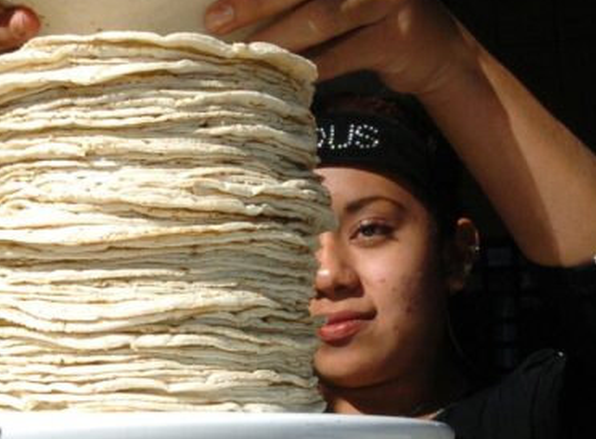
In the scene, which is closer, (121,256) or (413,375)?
(121,256)

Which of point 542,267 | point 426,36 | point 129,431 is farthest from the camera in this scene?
point 542,267

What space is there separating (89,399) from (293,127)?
187 mm

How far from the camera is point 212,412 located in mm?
476

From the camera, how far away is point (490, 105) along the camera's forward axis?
0.67m

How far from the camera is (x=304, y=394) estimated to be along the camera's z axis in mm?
562

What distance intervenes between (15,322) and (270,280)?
5.3 inches

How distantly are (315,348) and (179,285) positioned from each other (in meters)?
0.10

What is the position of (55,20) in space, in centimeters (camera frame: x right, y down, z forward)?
(-13, -11, 58)

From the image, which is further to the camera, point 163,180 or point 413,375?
point 413,375

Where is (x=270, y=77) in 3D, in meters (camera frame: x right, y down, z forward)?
(-0.01, -0.08, 0.57)

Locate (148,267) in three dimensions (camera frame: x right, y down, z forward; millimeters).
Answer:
(-75, 24, 530)

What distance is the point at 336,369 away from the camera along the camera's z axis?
0.89 m

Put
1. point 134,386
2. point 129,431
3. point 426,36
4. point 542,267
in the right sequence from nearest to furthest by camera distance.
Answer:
point 129,431 < point 134,386 < point 426,36 < point 542,267

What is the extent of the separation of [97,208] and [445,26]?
0.74ft

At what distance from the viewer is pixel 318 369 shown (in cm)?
90

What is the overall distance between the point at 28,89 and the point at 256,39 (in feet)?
0.41

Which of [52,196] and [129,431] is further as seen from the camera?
[52,196]

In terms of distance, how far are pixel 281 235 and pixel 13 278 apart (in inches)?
5.6

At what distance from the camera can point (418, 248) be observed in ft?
3.00

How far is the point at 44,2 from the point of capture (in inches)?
22.5

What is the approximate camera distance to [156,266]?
53 cm

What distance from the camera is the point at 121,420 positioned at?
15.8 inches
